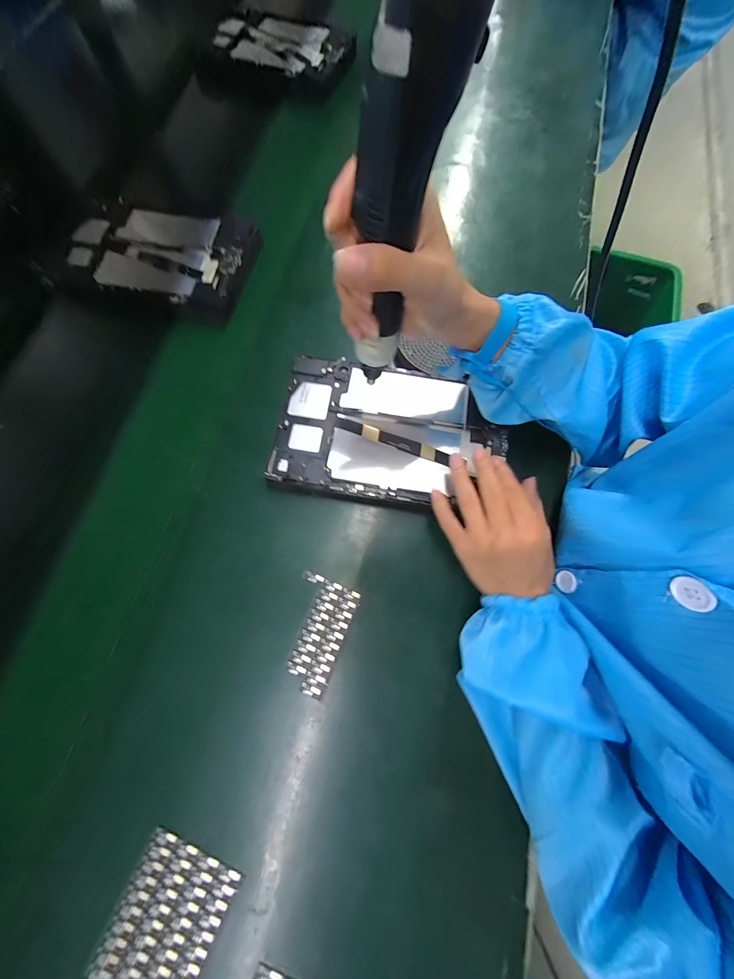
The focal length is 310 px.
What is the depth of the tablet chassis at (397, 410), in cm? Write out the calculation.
Endpoints: (281, 413), (506, 455)
Real span ≈ 24.1 cm
Span in pixels = √((506 − 281)² + (455 − 413)²) = 229 px
Distance from the camera = focal length × real span ÷ span in pixels = 310 × 24.1 ÷ 229 = 32.6 cm
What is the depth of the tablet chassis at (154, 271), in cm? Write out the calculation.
Endpoints: (48, 253), (245, 285)
Real span ≈ 25.9 cm
Span in pixels = √((245 − 48)² + (285 − 253)²) = 200 px
Distance from the camera = focal length × real span ÷ span in pixels = 310 × 25.9 ÷ 200 = 40.1 cm
